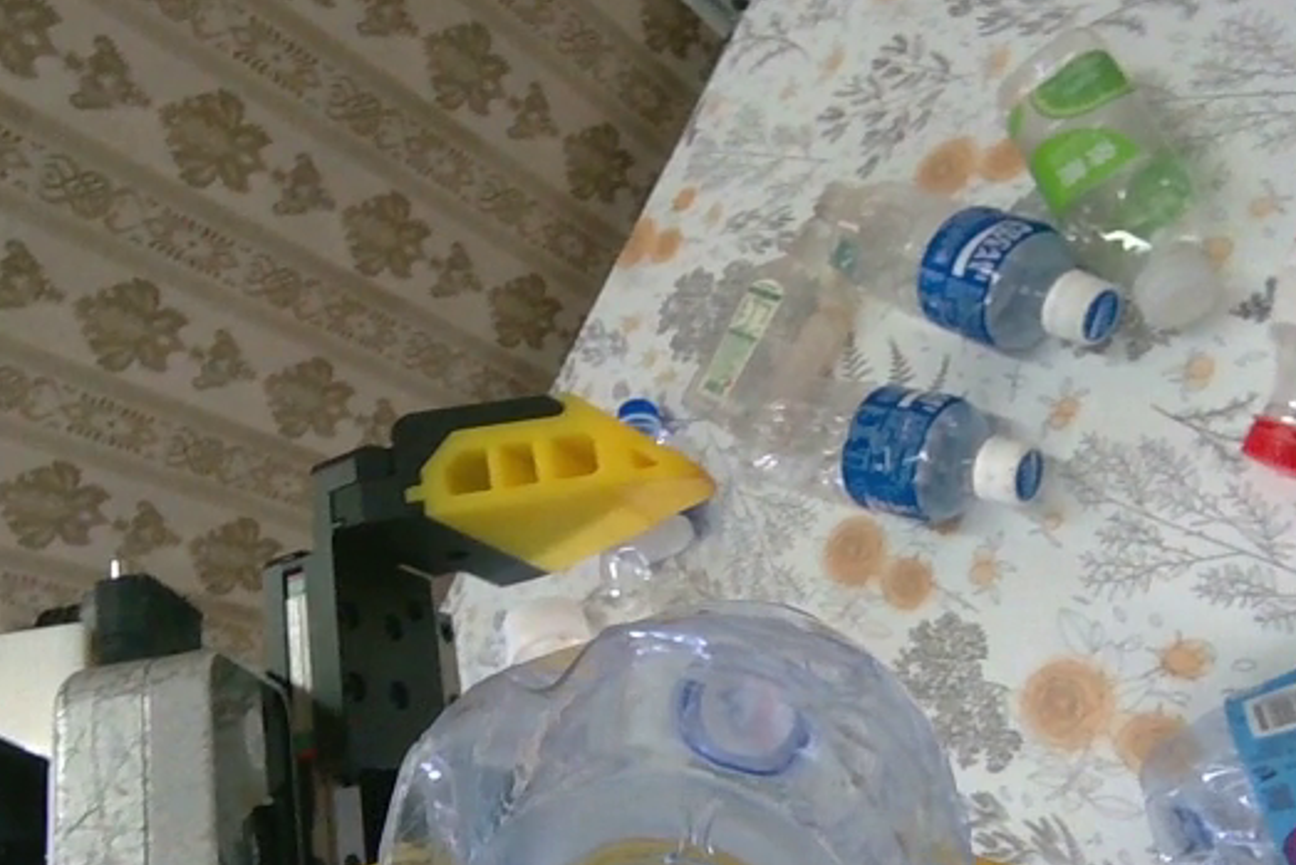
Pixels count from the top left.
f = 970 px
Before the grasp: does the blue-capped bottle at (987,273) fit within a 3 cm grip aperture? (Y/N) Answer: N.
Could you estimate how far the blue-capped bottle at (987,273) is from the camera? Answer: 45.9 cm.
